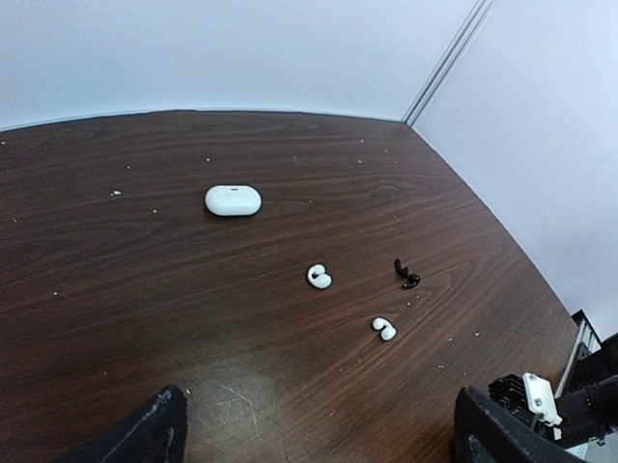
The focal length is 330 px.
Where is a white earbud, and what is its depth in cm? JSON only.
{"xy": [319, 277], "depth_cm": 35.6}
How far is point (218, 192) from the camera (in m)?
0.358
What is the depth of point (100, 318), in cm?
23.7
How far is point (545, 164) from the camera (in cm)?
62.4
